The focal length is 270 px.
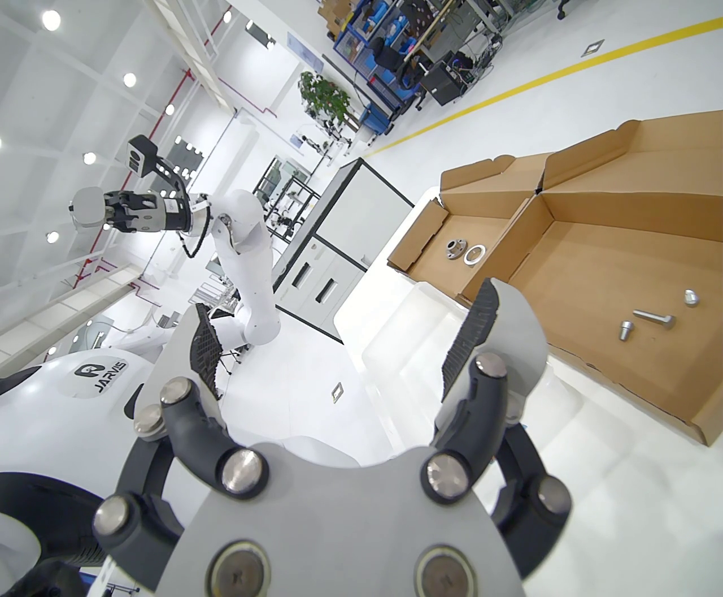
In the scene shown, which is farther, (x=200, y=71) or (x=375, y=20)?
(x=200, y=71)

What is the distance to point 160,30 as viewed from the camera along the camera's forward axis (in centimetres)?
353.9

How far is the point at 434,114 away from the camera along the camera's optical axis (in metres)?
3.746

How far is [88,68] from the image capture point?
2.937 meters

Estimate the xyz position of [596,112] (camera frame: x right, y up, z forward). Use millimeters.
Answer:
(1446, 1039, 1405)

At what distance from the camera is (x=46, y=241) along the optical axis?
3.907 meters

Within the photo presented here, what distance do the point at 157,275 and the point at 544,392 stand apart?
6.916 metres

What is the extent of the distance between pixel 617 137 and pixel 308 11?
211.50 inches

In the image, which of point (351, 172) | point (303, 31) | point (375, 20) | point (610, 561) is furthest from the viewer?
point (303, 31)

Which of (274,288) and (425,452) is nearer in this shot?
(425,452)

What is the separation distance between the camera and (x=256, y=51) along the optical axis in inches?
188.52

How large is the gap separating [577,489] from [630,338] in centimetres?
17.7

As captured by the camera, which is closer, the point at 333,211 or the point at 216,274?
the point at 333,211

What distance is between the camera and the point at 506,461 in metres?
0.077

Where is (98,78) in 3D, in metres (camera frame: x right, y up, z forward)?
(-3.145, 2.717, 3.140)

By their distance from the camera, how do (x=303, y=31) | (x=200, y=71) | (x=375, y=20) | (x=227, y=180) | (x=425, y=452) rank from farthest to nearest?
(x=227, y=180), (x=200, y=71), (x=303, y=31), (x=375, y=20), (x=425, y=452)

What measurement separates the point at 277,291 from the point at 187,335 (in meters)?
1.059

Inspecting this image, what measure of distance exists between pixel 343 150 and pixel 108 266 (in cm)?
549.8

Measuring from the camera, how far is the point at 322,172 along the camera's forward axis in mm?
5479

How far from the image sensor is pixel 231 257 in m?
0.555

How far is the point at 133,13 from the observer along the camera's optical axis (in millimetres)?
3002

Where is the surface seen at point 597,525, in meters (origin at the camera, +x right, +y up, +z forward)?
(0.245, -0.227, 0.233)

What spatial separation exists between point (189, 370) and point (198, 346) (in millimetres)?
13
